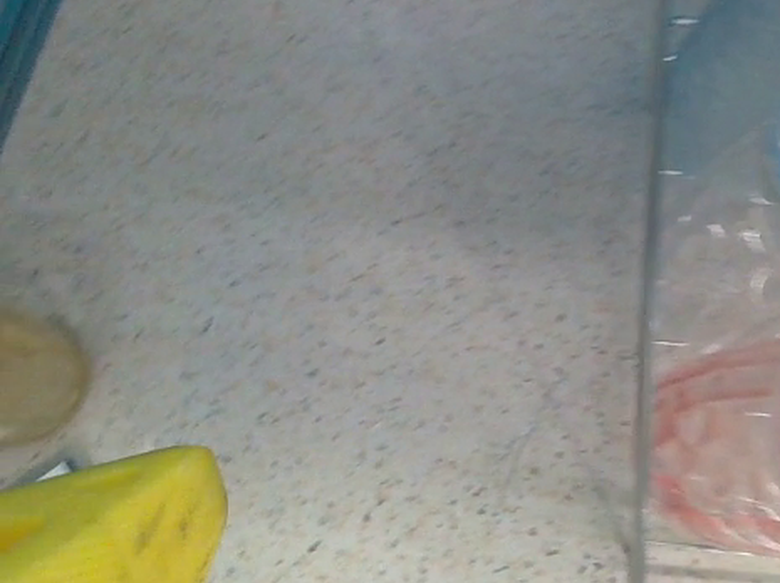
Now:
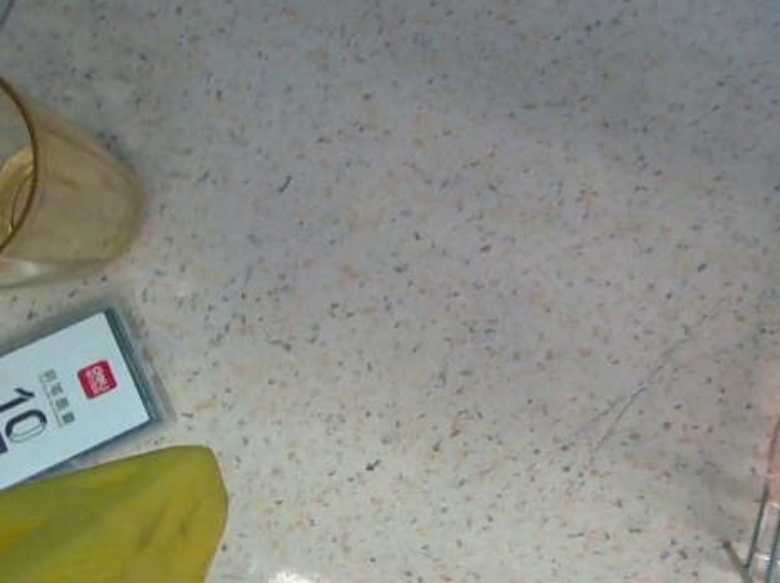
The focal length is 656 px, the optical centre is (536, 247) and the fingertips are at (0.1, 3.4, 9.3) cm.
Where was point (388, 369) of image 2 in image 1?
[315, 459]
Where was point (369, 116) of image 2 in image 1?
[269, 257]
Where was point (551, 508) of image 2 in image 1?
[475, 549]
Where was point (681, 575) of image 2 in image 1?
out of view
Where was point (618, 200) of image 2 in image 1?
[481, 279]
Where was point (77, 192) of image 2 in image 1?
[30, 356]
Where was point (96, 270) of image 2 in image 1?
[55, 429]
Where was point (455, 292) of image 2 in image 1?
[361, 382]
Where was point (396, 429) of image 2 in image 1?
[329, 510]
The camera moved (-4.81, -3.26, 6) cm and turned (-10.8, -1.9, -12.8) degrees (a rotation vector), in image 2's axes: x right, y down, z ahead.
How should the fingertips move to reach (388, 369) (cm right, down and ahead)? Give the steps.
In image 1: (315, 459)
Lens distortion: small
Corrected for the turn = (315, 459) rotated by (10.8, 1.9, 12.8) degrees = (320, 280)
Shift in y = 280 - 369 = -89 px
Pixels from centre = 280 - 247 = 33 px
Depth = (focal length · move down - pixels from centre · move ahead) / shift = (656 · (-3.26) - 33 · 6) / (-89) = (-2138.56 - 198) / (-89) = -2336.56 / (-89) = 26.3 cm
Right of the camera = (x - centre x) · depth / focal length = (388 - 536) · 26.3 / 656 = -5.9 cm
Down from the camera = (y - centre y) · depth / focal length = (369 - 247) · 26.3 / 656 = 4.9 cm
Offset = (right, down, depth) - fingertips = (-5.9, 4.9, 26.3) - (0.1, 3.4, 9.3) = (-6.0, 1.5, 17.0) cm
If I closed now, would that point be between the fingertips? no
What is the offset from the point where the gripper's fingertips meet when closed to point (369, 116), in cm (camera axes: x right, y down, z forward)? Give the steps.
In image 1: (269, 257)
Lens distortion: small
Corrected for the turn = (269, 257) rotated by (10.8, 1.9, 12.8) degrees = (306, 76)
Shift in x = 306 - 369 = -63 px
Pixels from centre = 306 - 536 = -230 px
Depth = (focal length · move right - pixels from centre · move ahead) / shift = (656 · (-4.81) - (-230) · 6) / (-63) = (-3155.36 - (-1380)) / (-63) = -1775.36 / (-63) = 28.2 cm
Right of the camera = (x - centre x) · depth / focal length = (369 - 536) · 28.2 / 656 = -7.2 cm
Down from the camera = (y - centre y) · depth / focal length = (116 - 247) · 28.2 / 656 = -5.6 cm
Offset = (right, down, depth) - fingertips = (-7.2, -5.6, 28.2) - (0.1, 3.4, 9.3) = (-7.3, -9.0, 18.9) cm
If I closed now, would that point be between the fingertips? no
